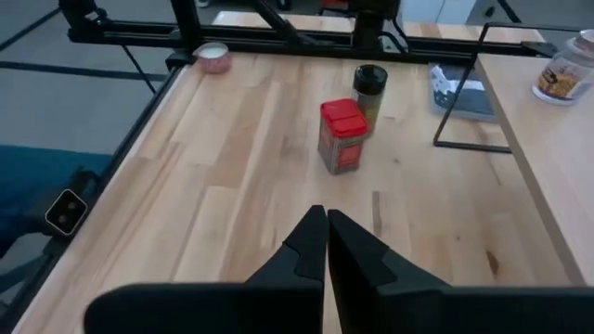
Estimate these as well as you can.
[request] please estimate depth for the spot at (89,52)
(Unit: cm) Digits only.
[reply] 200.2
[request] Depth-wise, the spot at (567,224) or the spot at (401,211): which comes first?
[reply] spot at (567,224)
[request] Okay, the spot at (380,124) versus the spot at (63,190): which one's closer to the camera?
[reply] spot at (63,190)
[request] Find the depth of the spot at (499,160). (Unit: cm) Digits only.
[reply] 44.4
